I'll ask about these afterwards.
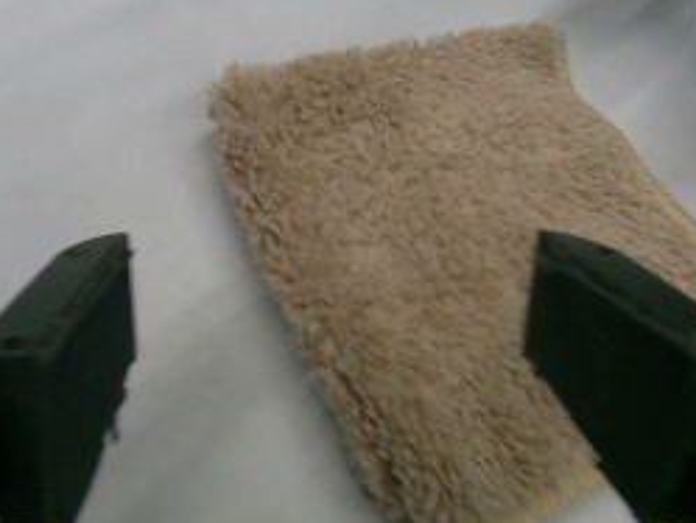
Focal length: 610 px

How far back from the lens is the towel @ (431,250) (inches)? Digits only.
6.1
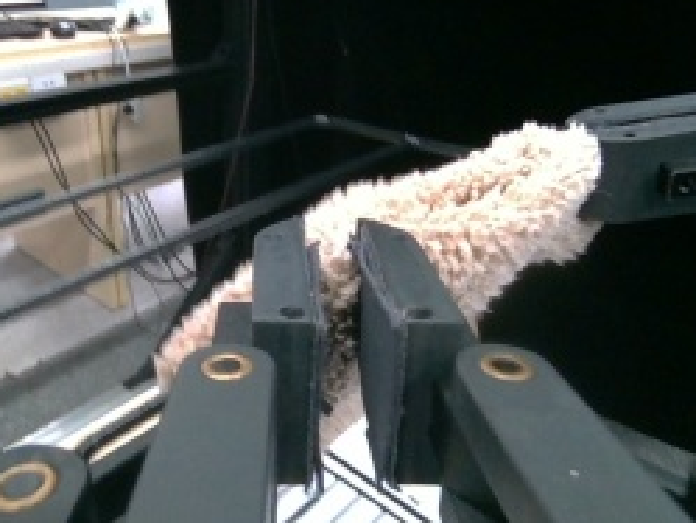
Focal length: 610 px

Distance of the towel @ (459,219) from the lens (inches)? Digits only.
5.4
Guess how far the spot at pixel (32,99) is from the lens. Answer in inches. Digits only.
36.8
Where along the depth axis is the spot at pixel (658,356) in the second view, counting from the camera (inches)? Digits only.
47.5
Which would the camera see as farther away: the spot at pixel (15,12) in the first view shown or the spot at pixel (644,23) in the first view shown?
spot at pixel (644,23) in the first view shown
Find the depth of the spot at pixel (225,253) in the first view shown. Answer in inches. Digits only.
6.1
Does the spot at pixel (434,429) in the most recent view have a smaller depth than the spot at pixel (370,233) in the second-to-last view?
yes
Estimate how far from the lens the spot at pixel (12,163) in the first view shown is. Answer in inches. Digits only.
5.9
